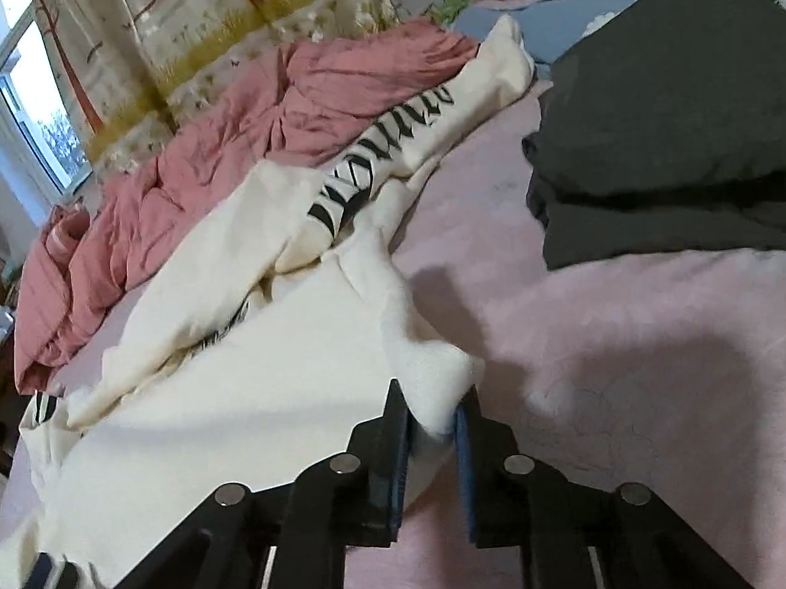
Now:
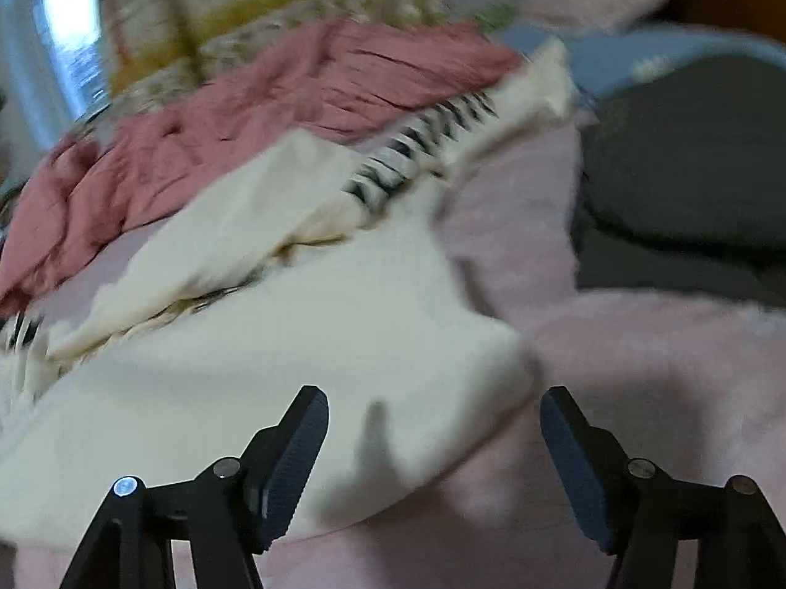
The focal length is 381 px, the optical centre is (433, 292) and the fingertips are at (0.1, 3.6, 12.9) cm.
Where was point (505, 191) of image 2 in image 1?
[469, 180]
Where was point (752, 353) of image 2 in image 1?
[752, 304]
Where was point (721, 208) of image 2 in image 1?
[690, 149]
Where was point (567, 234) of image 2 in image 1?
[531, 213]
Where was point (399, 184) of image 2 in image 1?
[360, 196]
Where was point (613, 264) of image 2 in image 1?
[581, 235]
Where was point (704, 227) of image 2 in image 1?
[673, 173]
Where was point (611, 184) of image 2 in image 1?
[564, 149]
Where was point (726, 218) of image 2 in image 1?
[695, 158]
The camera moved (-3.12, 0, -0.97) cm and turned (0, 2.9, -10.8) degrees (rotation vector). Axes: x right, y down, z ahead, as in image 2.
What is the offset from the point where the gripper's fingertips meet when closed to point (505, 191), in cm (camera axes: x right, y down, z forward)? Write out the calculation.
In image 1: (469, 180)
Lens distortion: small
With the camera's turn undone = (469, 180) rotated by (0, -2.9, 10.8) degrees = (470, 187)
Disparity in x = 470 - 505 = -35 px
Pixels from centre = 470 - 433 = 37 px
Depth = (focal length * move right - pixels from centre * move ahead) / disparity = (381 * (-3.12) - 37 * (-0.97)) / (-35) = (-1188.72 - (-35.89)) / (-35) = -1152.83 / (-35) = 32.9 cm
Right of the camera: about 6.5 cm
Down from the camera: about -9.0 cm
From the fingertips = (right, down, depth) - fingertips = (6.5, -9.0, 32.9) - (0.1, 3.6, 12.9) = (6.4, -12.6, 20.0) cm
Between the fingers? no
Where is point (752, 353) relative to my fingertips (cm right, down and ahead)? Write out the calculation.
In image 1: (752, 304)
Lens distortion: too large to triangulate
Depth by eye: about 14.3 cm
Right of the camera: about 16.5 cm
Down from the camera: about 3.2 cm
From the fingertips = (right, down, depth) - fingertips = (16.5, 3.2, 14.3) - (0.1, 3.6, 12.9) = (16.4, -0.4, 1.4) cm
Between the fingers? no
